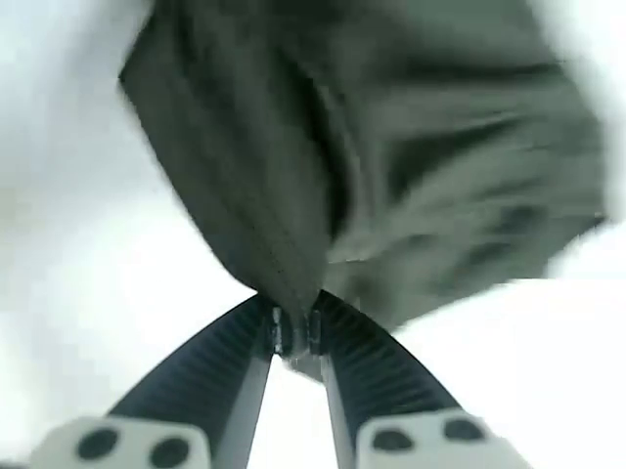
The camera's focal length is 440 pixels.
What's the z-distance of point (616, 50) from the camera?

7.9 inches

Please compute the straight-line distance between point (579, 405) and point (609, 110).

6.7 inches

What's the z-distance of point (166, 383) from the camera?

3.5 inches

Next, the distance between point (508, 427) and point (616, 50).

8.1 inches

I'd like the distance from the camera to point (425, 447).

2.8 inches

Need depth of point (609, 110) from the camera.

8.2 inches

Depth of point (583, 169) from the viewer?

7.9 inches

